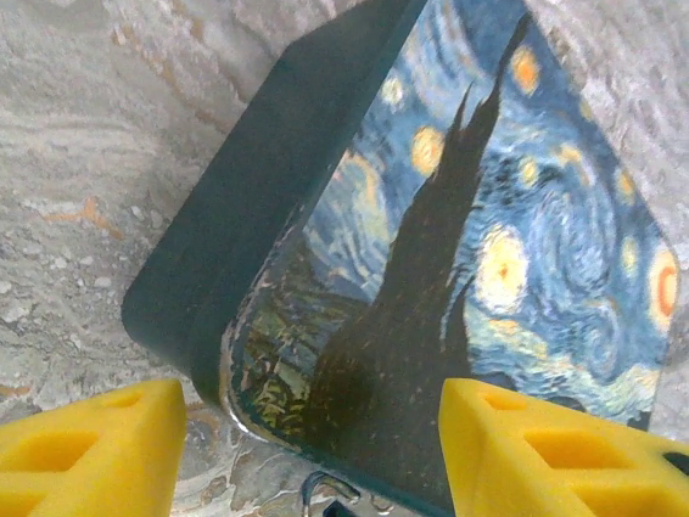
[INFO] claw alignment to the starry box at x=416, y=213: right 2 cm; up 3 cm
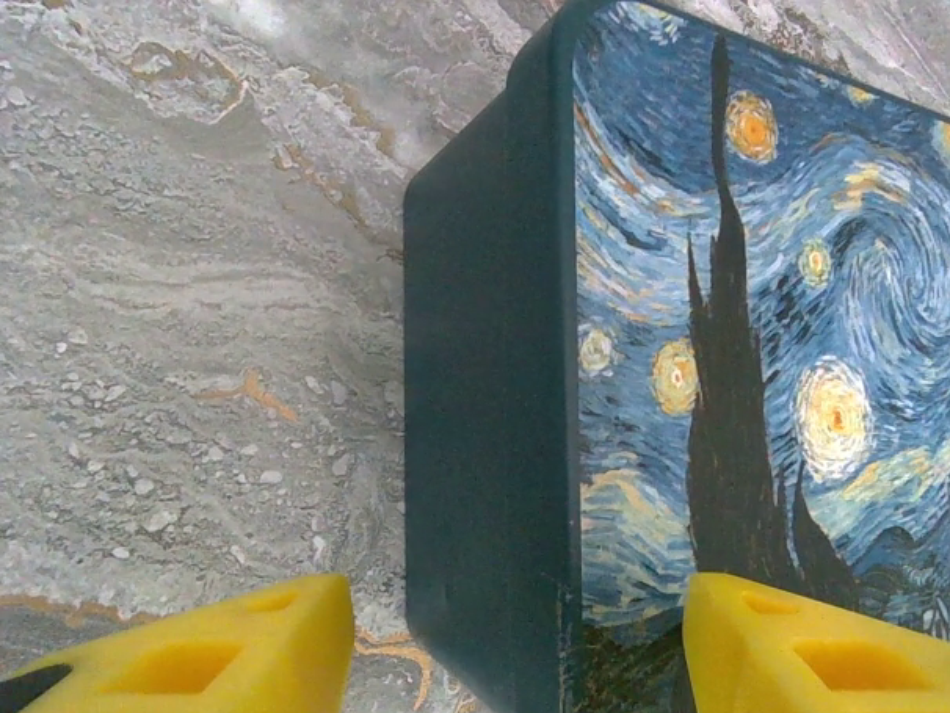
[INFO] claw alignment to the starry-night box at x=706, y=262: right 3 cm; up 5 cm
